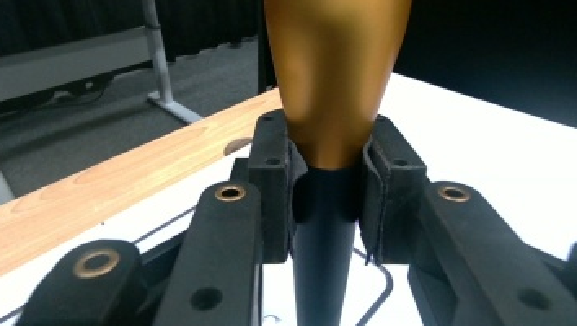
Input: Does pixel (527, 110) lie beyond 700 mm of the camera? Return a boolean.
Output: False
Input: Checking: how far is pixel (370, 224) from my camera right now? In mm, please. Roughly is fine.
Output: 90 mm
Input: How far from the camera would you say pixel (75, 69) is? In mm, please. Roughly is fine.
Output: 1453 mm
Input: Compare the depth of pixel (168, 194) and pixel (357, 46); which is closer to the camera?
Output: Pixel (357, 46)
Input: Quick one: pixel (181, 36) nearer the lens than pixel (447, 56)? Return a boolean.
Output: False
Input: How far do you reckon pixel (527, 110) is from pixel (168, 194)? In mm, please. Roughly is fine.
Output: 426 mm
